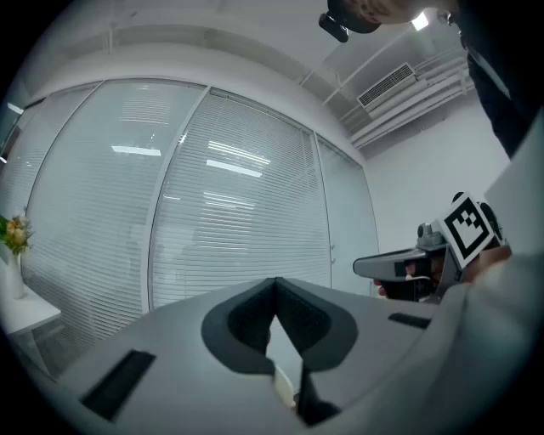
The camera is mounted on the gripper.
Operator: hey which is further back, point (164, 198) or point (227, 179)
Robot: point (227, 179)
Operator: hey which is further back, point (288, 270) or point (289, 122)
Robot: point (289, 122)
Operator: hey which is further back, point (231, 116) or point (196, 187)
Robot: point (231, 116)
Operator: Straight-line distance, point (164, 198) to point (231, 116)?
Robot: 54.3 cm
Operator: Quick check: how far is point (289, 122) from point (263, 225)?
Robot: 77.5 cm
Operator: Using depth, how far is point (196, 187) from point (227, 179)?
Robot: 12.9 cm
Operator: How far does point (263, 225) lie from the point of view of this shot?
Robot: 56.3 cm
